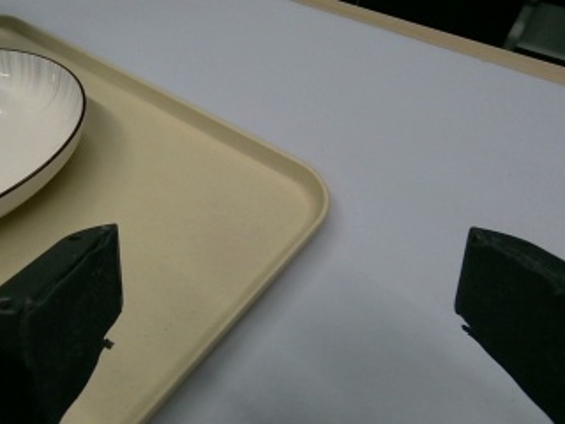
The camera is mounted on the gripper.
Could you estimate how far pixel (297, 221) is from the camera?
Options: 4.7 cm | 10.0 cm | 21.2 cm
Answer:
21.2 cm
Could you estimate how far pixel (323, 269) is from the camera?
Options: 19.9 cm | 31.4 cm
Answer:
19.9 cm
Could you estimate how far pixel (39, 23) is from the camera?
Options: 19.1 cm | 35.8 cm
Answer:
35.8 cm
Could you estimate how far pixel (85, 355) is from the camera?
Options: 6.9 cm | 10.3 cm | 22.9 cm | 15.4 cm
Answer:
6.9 cm
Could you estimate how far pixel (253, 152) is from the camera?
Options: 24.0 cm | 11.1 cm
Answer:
24.0 cm
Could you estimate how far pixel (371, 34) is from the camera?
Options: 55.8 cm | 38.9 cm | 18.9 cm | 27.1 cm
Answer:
38.9 cm
